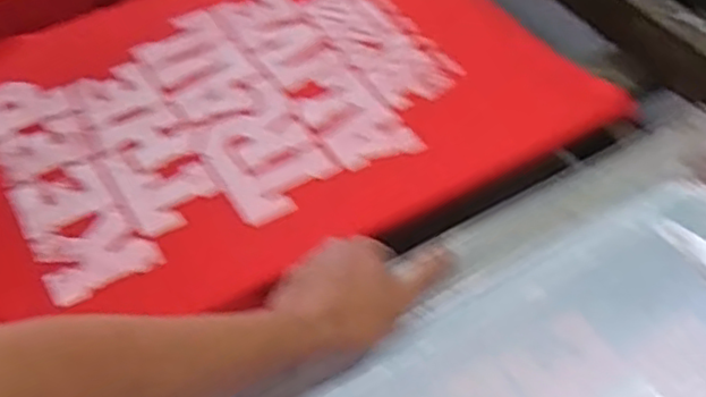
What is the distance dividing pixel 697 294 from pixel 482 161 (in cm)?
19.9

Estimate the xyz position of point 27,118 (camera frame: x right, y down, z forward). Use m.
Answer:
(-0.317, -0.078, 0.676)

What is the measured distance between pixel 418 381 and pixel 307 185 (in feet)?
0.665

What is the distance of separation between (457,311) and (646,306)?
0.150 metres

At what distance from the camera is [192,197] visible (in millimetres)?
632

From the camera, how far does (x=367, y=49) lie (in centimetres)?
77.1

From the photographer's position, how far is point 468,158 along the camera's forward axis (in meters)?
0.671

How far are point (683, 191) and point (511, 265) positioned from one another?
175 millimetres

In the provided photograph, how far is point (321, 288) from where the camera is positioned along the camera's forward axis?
51.4 centimetres

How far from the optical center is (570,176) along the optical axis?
64.7 centimetres

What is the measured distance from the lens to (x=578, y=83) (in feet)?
2.622

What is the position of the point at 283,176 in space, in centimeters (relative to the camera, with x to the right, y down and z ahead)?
(-6.4, -2.0, 65.4)

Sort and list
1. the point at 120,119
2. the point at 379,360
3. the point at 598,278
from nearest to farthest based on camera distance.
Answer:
the point at 379,360, the point at 598,278, the point at 120,119

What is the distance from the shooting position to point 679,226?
25.00 inches

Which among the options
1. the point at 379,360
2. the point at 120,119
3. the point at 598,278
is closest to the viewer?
the point at 379,360

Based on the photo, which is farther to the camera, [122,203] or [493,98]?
[493,98]

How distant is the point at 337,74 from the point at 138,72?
0.661 ft

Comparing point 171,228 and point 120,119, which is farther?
point 120,119

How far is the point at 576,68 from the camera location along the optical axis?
2.693 feet

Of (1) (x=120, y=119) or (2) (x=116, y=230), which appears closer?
(2) (x=116, y=230)

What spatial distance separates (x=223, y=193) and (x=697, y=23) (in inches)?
19.06

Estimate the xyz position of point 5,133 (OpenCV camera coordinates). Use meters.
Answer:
(-0.333, -0.062, 0.662)

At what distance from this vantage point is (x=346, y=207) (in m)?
0.634
